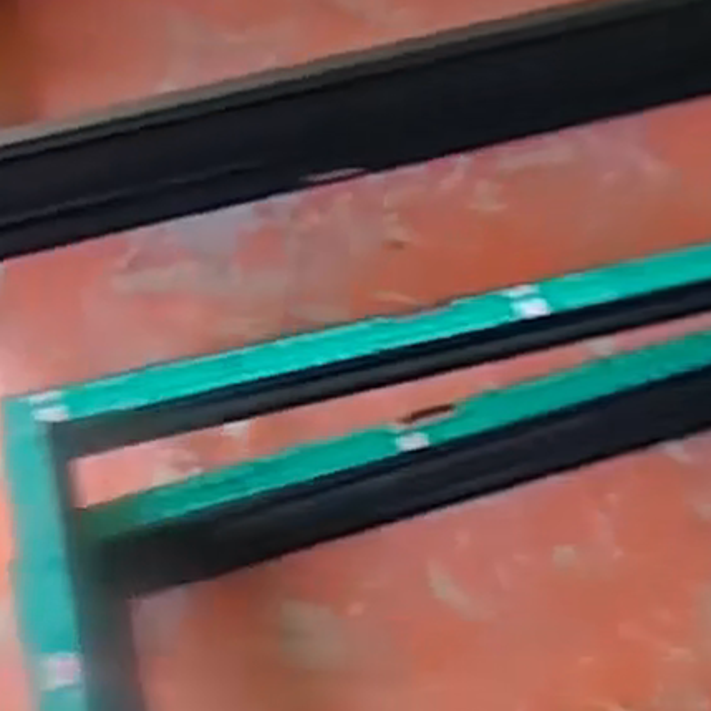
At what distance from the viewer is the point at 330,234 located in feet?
5.733

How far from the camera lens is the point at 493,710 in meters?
1.431

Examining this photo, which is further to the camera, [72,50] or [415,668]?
[72,50]

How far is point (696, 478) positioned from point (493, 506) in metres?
0.257

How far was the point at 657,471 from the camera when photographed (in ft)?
5.131

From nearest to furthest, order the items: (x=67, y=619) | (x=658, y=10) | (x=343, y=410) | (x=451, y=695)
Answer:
(x=67, y=619)
(x=451, y=695)
(x=343, y=410)
(x=658, y=10)

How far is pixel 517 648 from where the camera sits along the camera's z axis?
4.831 feet

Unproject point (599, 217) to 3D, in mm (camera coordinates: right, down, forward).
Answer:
(335, -189, 1732)

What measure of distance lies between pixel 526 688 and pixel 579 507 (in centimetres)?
23.0

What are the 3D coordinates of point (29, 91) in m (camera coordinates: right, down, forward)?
(-0.493, -0.398, 1.877)

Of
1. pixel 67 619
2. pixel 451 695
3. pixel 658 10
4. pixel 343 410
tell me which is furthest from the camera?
pixel 658 10

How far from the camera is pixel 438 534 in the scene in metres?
1.521

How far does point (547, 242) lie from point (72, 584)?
2.623ft

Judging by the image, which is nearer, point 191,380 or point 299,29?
point 191,380

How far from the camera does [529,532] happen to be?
1528 mm

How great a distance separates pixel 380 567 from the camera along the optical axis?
4.925ft

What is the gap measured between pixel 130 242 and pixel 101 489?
0.421 metres

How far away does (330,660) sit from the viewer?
4.629ft

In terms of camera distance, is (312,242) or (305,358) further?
(312,242)

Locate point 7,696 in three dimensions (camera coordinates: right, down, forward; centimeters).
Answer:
(-39.7, 39.0, 142.3)

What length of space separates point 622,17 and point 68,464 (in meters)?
0.992

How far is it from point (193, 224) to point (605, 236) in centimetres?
57.0

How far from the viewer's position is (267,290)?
1713 mm
